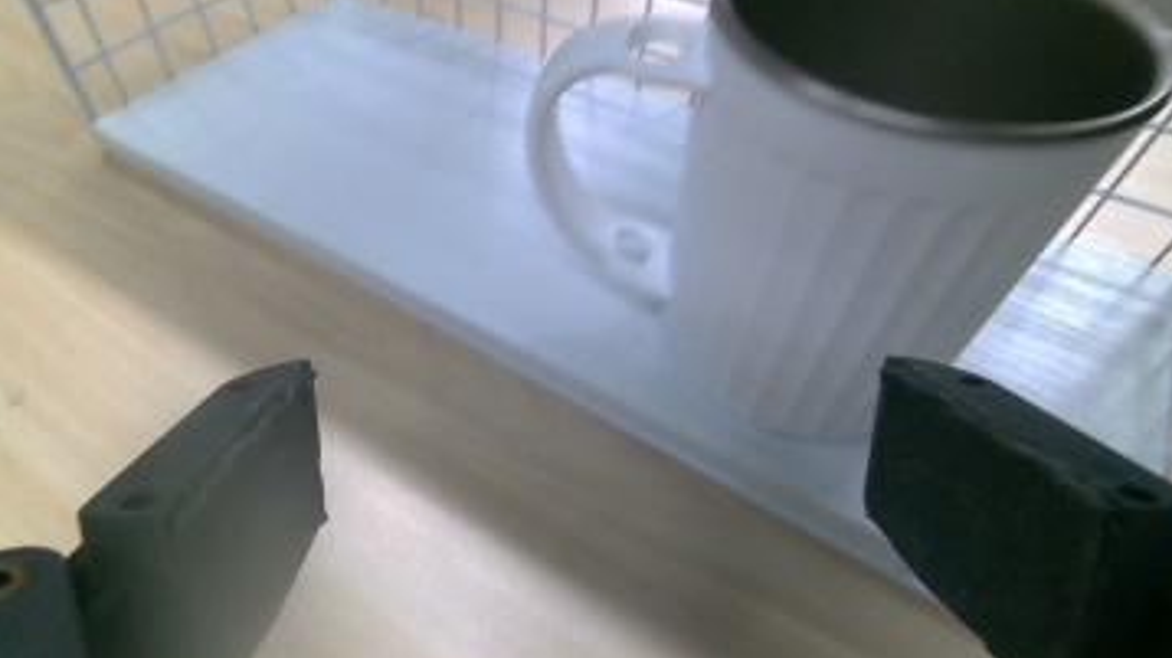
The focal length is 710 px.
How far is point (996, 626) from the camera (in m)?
0.08
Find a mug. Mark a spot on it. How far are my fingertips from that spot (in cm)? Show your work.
Where the fingertips would meet: at (588, 407), depth ~ 11.2 cm
Mug: at (924, 93), depth ~ 18.1 cm
Forward = object depth - fingertip depth = 18.1 - 11.2 = 6.9 cm
Right of the fingertips ~ 9.2 cm
Down from the fingertips ~ -7.5 cm
Distance = sqrt(forward**2 + right**2 + down**2) = sqrt(6.9**2 + 9.2**2 + (-7.5)**2) = 13.7 cm
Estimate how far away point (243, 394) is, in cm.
8.7
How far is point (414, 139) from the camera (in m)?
0.29
